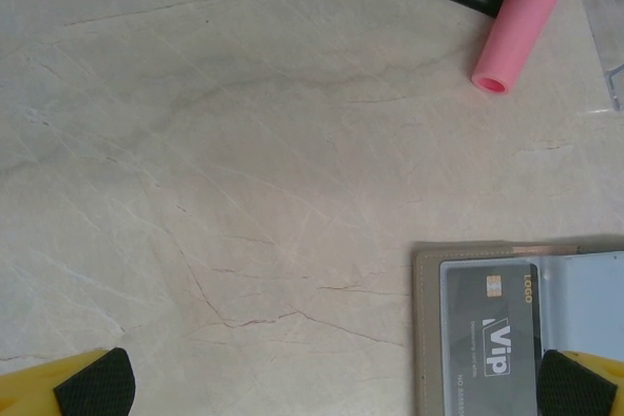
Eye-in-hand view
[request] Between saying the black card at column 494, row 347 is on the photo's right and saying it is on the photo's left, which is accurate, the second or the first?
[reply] the first
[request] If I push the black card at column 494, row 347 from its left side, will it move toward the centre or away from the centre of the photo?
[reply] away from the centre
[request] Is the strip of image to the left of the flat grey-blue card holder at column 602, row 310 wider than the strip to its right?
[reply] yes
